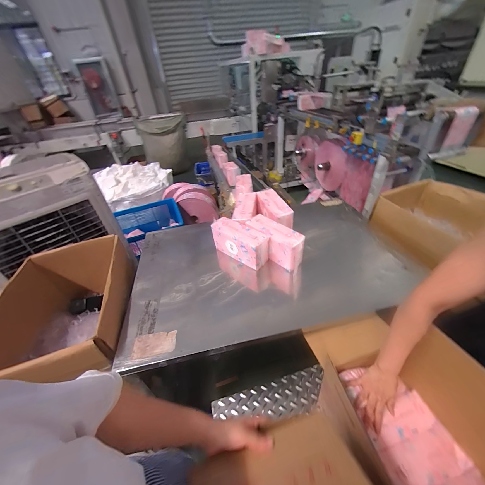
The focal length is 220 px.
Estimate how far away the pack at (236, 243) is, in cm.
94.7
